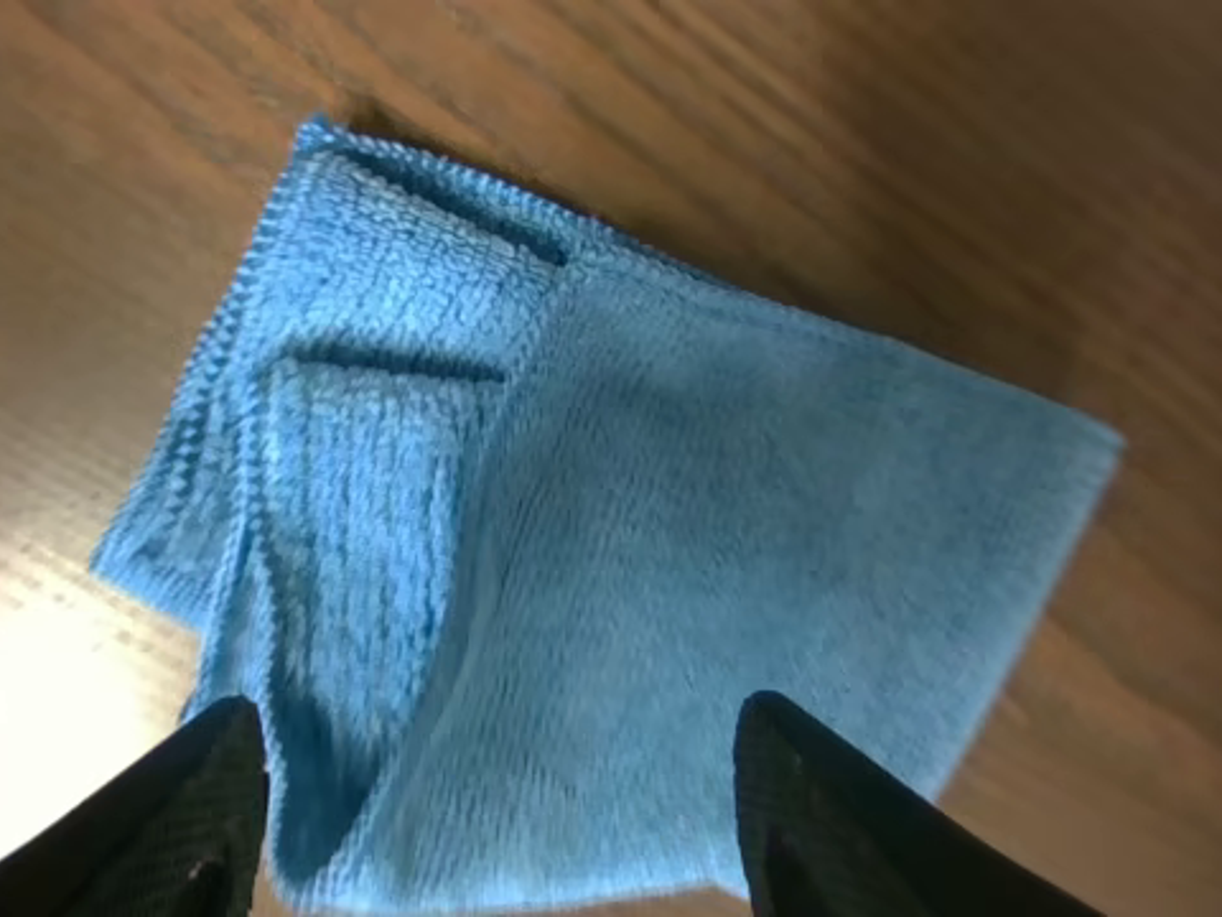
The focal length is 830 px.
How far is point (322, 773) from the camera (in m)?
0.146
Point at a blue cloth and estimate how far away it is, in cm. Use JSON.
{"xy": [556, 497], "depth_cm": 15.0}
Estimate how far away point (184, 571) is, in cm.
16.2
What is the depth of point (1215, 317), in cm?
18.7
